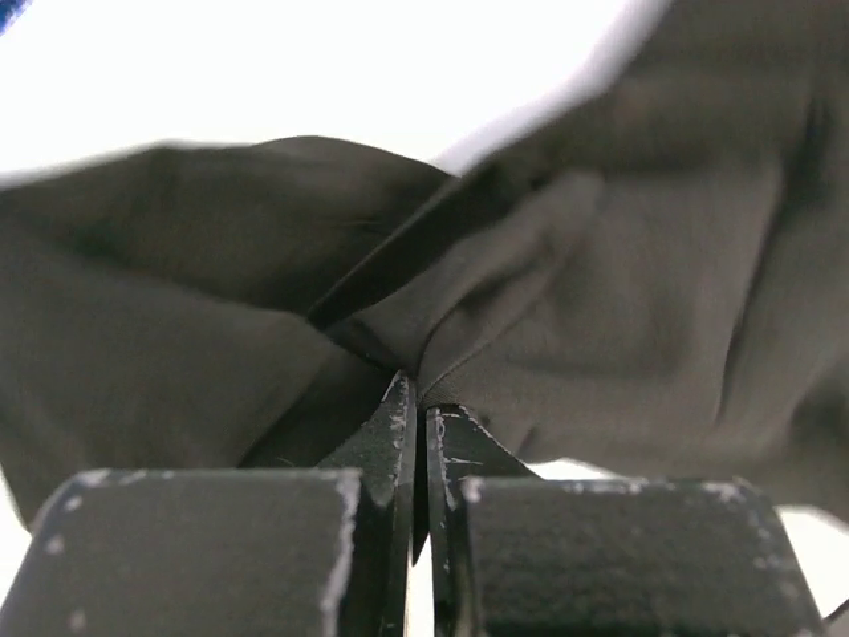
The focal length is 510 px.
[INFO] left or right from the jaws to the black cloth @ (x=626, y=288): right
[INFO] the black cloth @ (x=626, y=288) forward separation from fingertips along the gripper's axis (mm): 37
